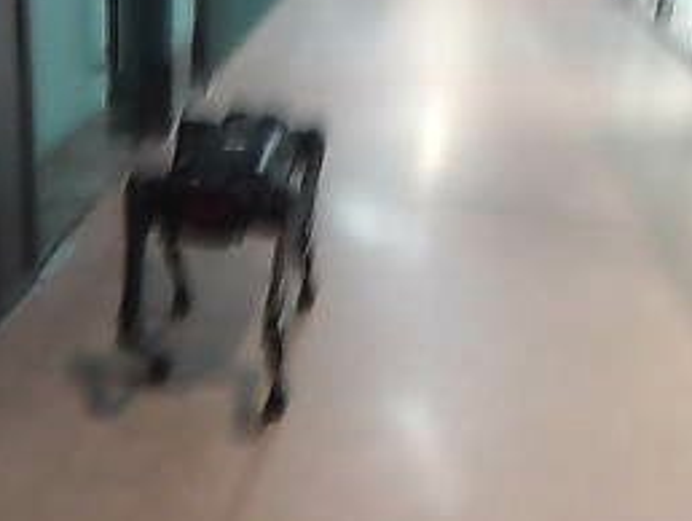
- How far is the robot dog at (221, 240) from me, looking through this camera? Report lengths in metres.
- 2.018 metres
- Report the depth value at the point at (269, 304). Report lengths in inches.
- 79.1 inches
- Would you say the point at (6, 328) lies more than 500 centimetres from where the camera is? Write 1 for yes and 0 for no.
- 0
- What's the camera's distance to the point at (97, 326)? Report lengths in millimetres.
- 2437 millimetres
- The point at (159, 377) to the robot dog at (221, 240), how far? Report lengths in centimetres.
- 36.1 centimetres
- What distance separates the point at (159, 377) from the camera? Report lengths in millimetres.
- 2241 millimetres
